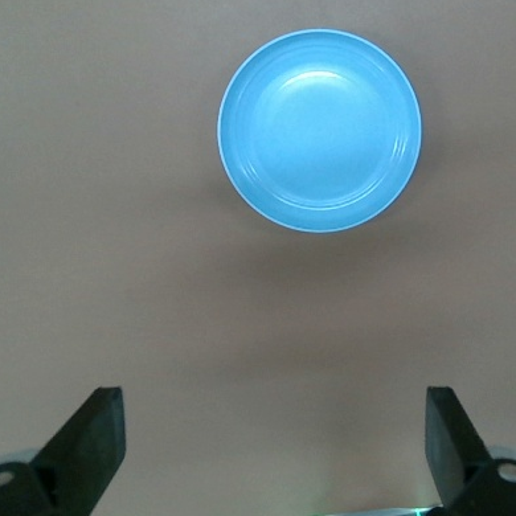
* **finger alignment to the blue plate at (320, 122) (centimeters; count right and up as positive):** (2.2, 11.3)
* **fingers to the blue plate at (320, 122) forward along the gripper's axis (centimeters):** 36.0
